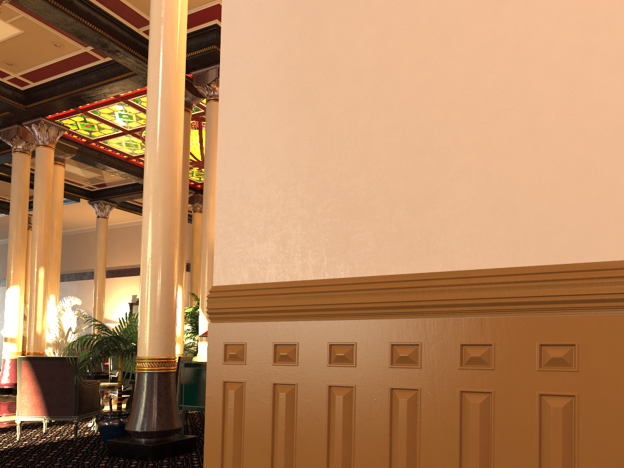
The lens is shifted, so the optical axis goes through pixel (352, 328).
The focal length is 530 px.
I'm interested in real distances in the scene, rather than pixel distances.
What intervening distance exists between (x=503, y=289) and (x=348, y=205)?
2.79 ft

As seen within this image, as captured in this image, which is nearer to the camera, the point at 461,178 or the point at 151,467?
the point at 461,178

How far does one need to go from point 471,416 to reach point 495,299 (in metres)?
0.49

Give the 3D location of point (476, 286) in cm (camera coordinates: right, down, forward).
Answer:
(51, -17, 222)

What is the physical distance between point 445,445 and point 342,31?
2.03 meters

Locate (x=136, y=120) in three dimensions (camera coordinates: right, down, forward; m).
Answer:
(-5.01, -4.72, 12.05)

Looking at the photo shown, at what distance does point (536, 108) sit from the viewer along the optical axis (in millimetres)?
2167

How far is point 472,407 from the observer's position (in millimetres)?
2193

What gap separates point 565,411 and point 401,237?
1020 mm

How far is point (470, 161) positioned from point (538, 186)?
0.31 meters

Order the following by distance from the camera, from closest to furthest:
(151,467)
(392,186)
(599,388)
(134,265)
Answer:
(599,388) → (392,186) → (151,467) → (134,265)

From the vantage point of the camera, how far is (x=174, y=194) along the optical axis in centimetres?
509

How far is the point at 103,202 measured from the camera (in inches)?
686

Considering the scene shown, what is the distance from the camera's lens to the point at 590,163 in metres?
2.07

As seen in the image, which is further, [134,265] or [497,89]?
[134,265]

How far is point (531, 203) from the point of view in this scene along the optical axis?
7.08ft

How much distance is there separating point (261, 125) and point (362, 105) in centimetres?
59

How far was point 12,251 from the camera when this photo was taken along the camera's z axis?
11660 millimetres

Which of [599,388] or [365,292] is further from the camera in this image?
[365,292]

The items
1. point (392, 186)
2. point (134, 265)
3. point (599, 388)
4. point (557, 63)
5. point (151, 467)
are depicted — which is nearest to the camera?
point (599, 388)

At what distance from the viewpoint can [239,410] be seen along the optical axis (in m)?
2.75

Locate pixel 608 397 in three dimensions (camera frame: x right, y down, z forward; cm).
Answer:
(96, 26, 198)

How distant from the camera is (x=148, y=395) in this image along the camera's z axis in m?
4.91
